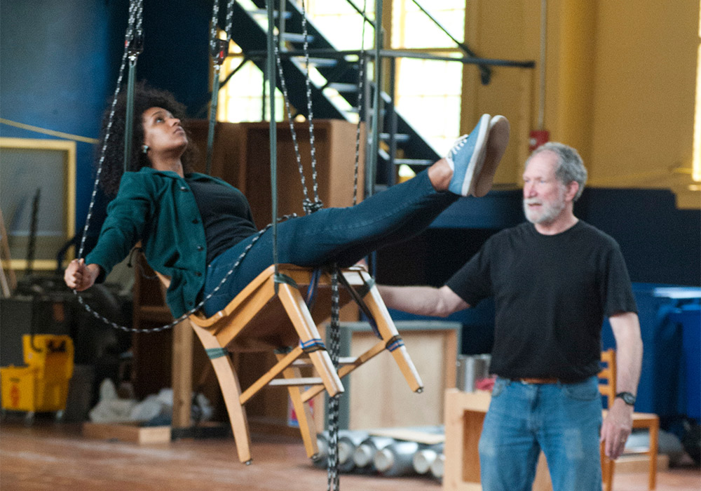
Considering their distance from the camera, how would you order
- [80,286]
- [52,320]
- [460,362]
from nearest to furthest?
[80,286]
[460,362]
[52,320]

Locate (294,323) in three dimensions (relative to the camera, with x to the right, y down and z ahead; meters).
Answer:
(-0.14, 0.19, 5.37)

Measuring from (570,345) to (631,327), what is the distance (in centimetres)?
17

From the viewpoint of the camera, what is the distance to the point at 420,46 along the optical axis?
1648 centimetres

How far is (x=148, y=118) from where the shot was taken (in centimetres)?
647

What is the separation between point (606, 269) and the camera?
585cm

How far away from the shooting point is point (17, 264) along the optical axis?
54.9 feet

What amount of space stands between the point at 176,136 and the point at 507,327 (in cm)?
118

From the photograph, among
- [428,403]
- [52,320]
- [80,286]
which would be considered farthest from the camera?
[52,320]

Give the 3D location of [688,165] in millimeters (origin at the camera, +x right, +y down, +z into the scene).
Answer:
(2150, -506, 13562)

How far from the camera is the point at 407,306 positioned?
6.29 m

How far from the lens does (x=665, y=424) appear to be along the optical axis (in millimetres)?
12562

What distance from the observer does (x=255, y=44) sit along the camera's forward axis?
595 inches

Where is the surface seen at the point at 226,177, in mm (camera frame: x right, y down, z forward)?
(-849, -466, 14555)

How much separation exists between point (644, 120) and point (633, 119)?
6.0 inches

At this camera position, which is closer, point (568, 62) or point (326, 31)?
point (568, 62)

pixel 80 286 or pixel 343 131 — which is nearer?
pixel 80 286

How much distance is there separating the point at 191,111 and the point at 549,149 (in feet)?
37.0

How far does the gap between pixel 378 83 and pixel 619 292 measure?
2288 millimetres

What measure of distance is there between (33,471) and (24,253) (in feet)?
19.3

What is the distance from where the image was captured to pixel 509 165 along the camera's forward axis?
14898mm

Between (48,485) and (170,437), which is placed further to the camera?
(170,437)

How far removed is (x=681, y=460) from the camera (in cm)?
1224
